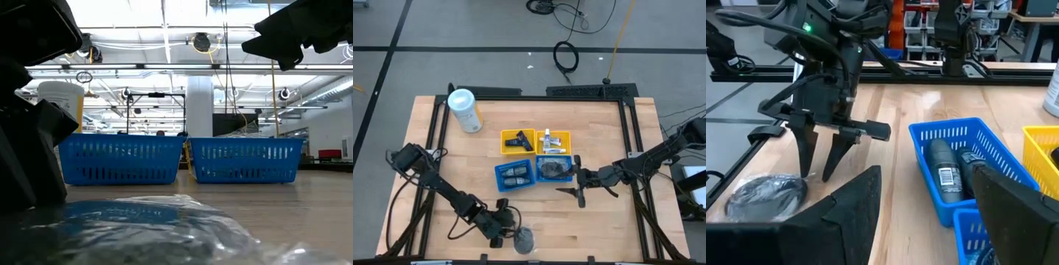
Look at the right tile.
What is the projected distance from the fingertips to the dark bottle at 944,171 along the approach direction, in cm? About 16.8 cm, forward only.
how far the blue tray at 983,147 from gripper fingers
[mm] Estimated at 259 mm.
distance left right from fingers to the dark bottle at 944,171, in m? 0.040 m to the right, approximately.
